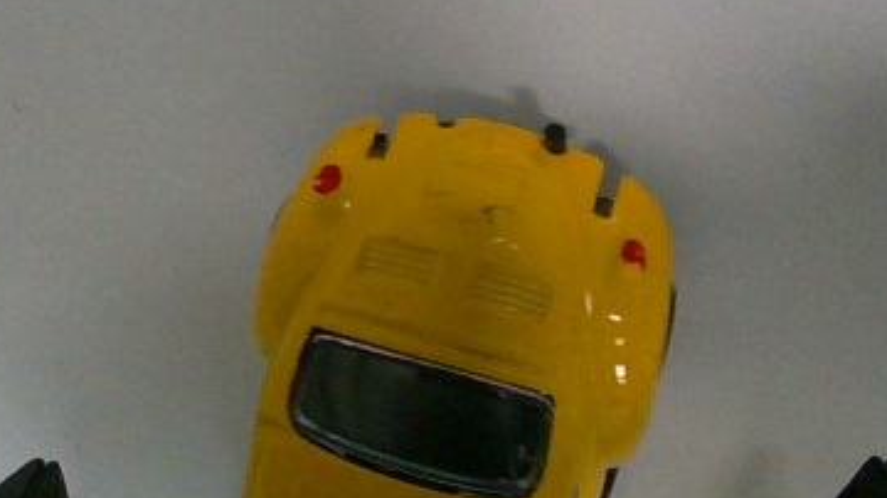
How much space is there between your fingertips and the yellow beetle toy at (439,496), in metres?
0.007
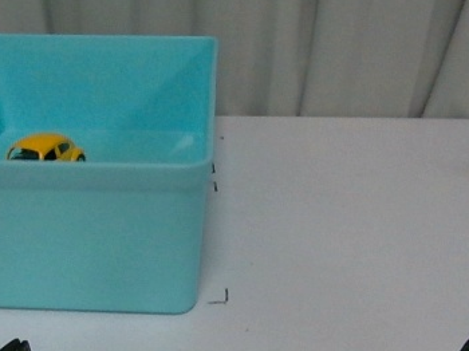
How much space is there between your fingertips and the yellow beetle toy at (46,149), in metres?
0.422
